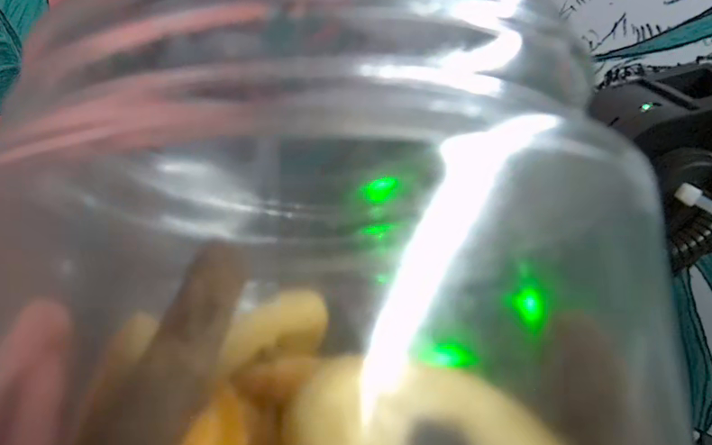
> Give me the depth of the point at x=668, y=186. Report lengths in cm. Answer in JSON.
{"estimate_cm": 23.0}
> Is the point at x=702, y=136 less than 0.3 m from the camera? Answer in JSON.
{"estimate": true}
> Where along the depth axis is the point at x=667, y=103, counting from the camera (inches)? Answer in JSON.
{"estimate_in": 9.5}
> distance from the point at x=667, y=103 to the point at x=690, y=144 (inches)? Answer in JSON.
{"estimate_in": 0.8}
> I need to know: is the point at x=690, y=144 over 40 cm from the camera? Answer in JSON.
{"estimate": false}
